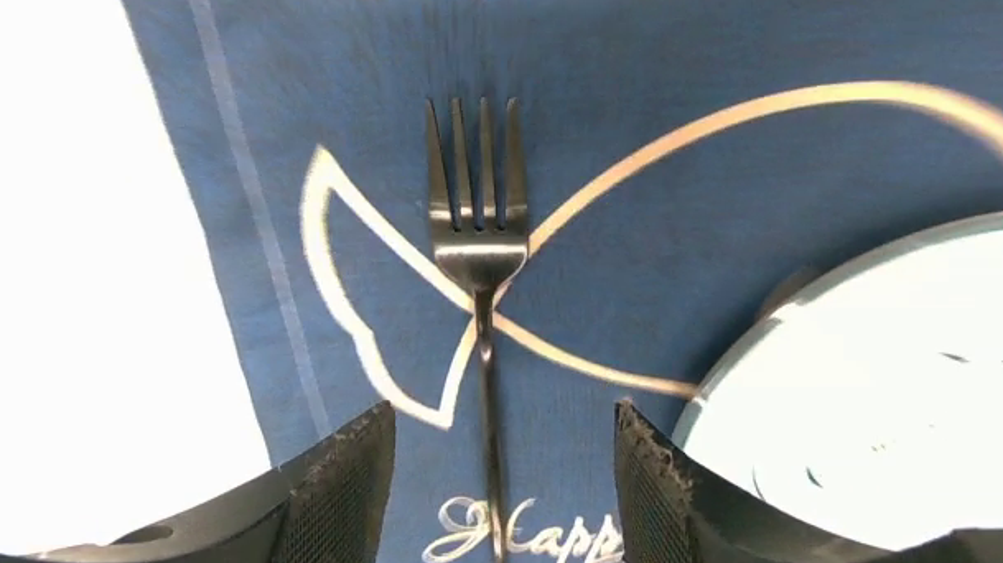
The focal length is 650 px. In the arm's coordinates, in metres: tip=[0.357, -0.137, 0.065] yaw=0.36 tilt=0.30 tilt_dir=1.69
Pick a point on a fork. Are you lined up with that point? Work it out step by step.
Fork: pixel (478, 239)
Where the gripper would land: (495, 301)
Error right in the picture ≈ -0.004 m
Error up in the picture ≈ 0.021 m
Picture right, in the arm's axes = (cos(yaw), sin(yaw)) = (cos(0.36), sin(0.36)) = (0.936, 0.352)
Picture up, in the arm's axes = (-sin(yaw), cos(yaw)) = (-0.352, 0.936)
Move = error right × picture right + error up × picture up = -0.004 × (0.936, 0.352) + 0.021 × (-0.352, 0.936) = (-0.011, 0.018) m
Goal = tip + move = (0.357, -0.137) + (-0.011, 0.018) = (0.346, -0.119) m
Length of the move = √((-0.011)² + 0.018²) = 0.021 m
Lined up (within 0.02 m)? 0.021 ≥ 0.02, so no
